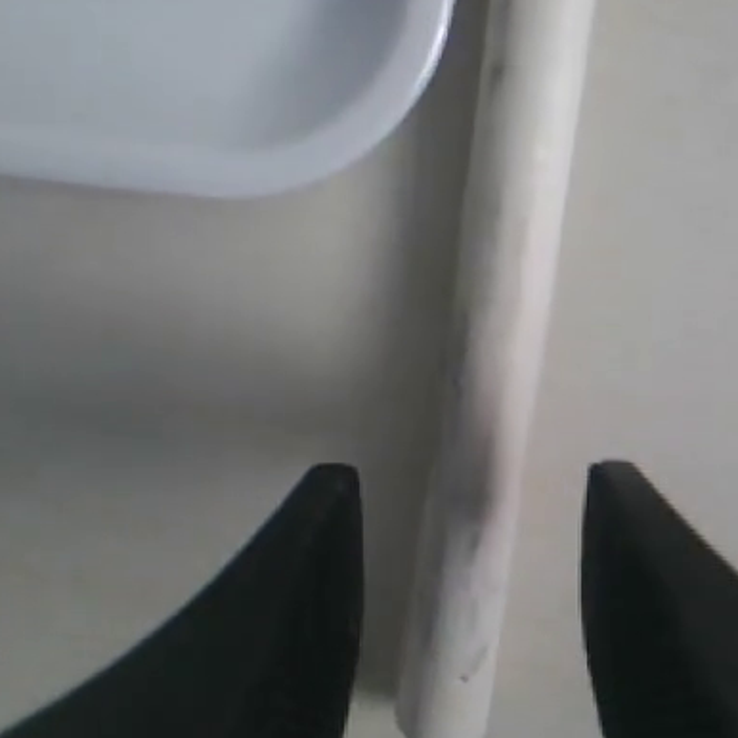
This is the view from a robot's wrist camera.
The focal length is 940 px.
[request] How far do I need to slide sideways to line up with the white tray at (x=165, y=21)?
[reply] 4.3 cm left
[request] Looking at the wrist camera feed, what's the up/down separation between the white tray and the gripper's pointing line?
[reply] 6.0 cm up
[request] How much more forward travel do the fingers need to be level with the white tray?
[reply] 3.5 cm
